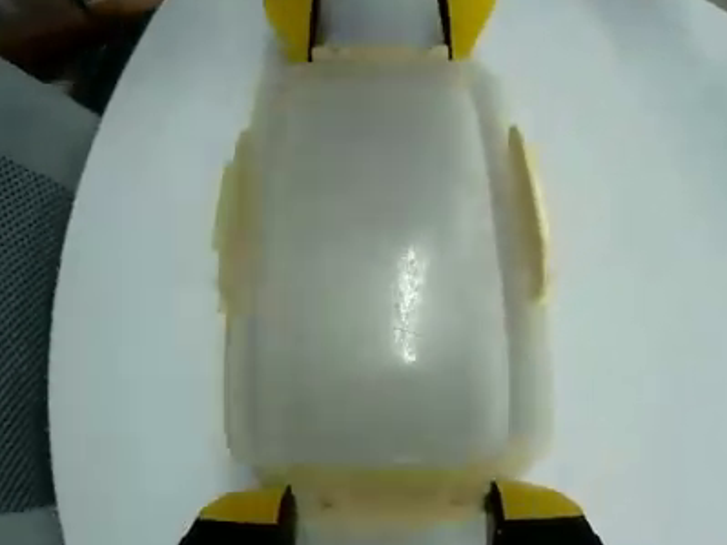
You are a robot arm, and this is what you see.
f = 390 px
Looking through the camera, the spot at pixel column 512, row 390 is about 124 millimetres away.
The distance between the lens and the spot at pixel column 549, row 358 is 127 millimetres.
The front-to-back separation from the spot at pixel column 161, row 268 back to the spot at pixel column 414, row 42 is 32 millimetres.
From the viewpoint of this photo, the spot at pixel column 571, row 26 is 184 millimetres away.
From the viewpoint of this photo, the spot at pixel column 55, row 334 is 138 millimetres away.
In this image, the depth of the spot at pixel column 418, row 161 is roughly 148 millimetres.
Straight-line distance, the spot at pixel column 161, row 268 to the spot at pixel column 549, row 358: 156 millimetres.
